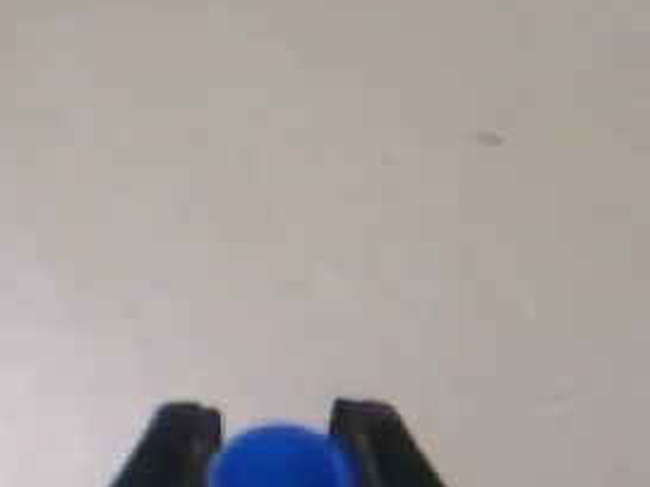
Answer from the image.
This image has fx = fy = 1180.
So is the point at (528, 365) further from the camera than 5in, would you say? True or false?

true

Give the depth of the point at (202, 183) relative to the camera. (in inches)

Close to 13.5in.

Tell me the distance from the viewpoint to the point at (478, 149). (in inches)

14.3in from the camera.

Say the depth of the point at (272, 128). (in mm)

The camera is 364mm from the point at (272, 128).

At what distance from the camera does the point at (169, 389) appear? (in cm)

About 28.5cm from the camera.

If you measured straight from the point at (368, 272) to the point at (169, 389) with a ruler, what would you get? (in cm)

Just about 6.6cm.

